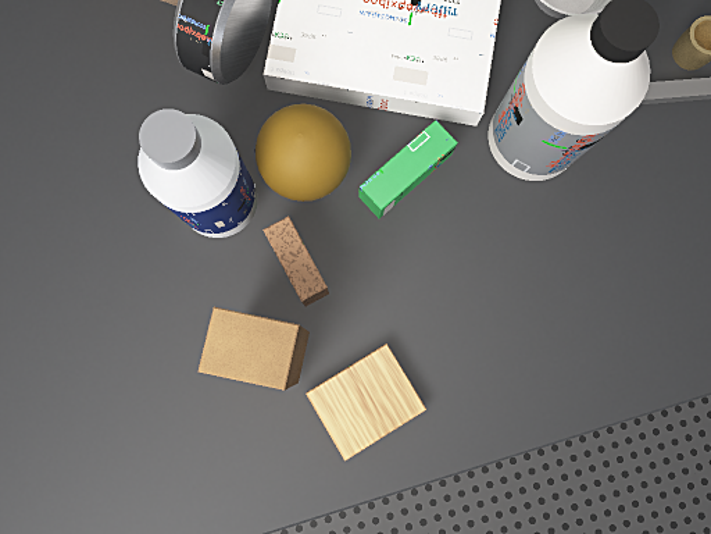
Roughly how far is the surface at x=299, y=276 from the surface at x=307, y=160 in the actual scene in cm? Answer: 7.5
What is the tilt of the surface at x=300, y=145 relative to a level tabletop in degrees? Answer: 10
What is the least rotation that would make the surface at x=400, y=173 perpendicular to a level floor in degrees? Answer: 90
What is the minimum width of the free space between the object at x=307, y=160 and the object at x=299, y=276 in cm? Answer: 1.4
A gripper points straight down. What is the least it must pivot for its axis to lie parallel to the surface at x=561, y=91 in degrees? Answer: 34
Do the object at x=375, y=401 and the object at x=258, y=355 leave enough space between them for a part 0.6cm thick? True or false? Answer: True
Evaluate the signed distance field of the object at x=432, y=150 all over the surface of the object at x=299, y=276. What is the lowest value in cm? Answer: 5.4
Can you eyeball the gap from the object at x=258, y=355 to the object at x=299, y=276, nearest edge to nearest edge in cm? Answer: 1.7
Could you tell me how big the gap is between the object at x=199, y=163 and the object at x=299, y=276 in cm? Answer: 2.1
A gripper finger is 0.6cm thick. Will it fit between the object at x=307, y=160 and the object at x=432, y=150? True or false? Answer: True
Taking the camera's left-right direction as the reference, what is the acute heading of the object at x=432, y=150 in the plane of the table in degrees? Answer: 42
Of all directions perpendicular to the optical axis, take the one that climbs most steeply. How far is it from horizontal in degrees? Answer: 9
